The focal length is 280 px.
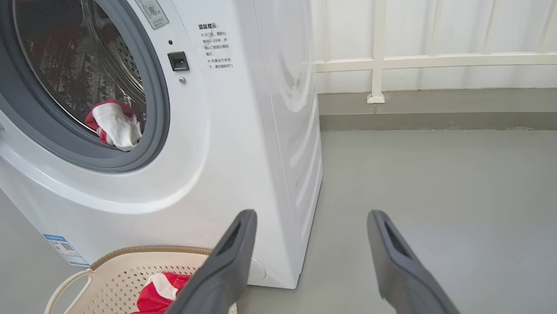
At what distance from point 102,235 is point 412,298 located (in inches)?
26.86

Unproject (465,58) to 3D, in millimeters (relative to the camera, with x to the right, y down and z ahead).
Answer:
(727, -386, 1082)

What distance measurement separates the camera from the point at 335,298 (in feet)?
1.790

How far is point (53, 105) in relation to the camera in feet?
1.860

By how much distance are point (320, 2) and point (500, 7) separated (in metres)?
0.659

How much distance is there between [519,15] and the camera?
3.228ft

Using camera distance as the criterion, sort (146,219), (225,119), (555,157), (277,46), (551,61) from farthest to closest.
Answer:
(551,61) > (555,157) > (146,219) > (277,46) > (225,119)

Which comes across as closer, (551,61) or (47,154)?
(47,154)

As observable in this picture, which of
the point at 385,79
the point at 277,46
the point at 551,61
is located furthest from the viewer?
the point at 385,79

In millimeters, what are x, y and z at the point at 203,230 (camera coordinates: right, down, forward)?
(-138, 135, 511)

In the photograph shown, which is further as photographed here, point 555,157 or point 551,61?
point 551,61

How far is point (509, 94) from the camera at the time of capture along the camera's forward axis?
44.06 inches

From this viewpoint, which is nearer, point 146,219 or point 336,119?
point 146,219

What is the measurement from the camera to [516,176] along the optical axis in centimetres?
78.0

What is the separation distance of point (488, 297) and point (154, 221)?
664 millimetres

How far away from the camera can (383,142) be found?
1.082 m

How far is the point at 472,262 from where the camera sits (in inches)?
22.04

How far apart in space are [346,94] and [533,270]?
3.406 feet

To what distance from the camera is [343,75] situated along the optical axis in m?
1.334

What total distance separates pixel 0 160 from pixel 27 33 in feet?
0.770

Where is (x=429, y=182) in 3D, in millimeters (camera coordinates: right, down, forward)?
(463, 75, 827)

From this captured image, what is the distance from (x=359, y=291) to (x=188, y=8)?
55.8 centimetres

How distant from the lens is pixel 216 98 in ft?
1.199
